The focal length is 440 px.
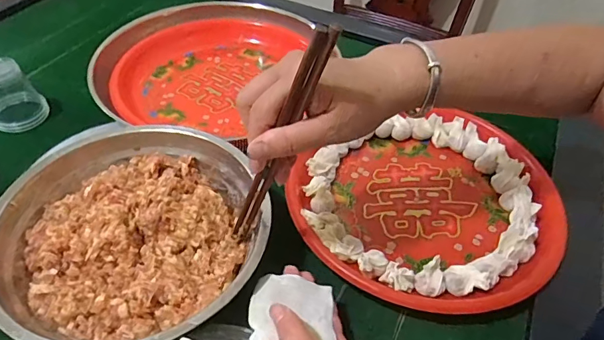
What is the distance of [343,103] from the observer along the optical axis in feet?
0.97

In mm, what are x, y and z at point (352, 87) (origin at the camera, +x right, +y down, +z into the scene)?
(34, -56, 299)

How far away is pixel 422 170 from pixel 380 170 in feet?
0.17

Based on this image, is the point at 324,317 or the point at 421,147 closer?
the point at 324,317

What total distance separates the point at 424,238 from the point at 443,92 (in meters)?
0.18

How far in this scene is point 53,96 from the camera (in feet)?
1.98

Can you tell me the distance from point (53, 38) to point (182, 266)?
1.780ft

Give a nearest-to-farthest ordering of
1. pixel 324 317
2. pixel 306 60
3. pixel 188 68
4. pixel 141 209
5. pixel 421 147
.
pixel 306 60
pixel 324 317
pixel 141 209
pixel 421 147
pixel 188 68

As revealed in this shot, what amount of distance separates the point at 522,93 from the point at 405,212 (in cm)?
18.3

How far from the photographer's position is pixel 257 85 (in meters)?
0.31

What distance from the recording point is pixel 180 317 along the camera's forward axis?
0.35 meters

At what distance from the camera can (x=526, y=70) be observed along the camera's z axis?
338 mm

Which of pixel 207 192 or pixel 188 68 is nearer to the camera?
pixel 207 192

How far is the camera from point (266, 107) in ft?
0.98

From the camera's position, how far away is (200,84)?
0.62m

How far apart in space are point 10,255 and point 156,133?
6.63 inches

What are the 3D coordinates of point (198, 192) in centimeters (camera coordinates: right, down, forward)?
(-9.8, 2.2, 41.5)

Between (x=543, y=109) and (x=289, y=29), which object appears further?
(x=289, y=29)

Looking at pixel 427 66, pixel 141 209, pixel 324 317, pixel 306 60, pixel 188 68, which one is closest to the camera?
pixel 306 60

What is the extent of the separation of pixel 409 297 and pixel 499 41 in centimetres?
22.4

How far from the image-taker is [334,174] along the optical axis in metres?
0.50

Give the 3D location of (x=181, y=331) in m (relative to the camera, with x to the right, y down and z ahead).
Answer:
(-0.085, 0.113, 0.308)

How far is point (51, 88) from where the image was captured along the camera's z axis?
60.3cm
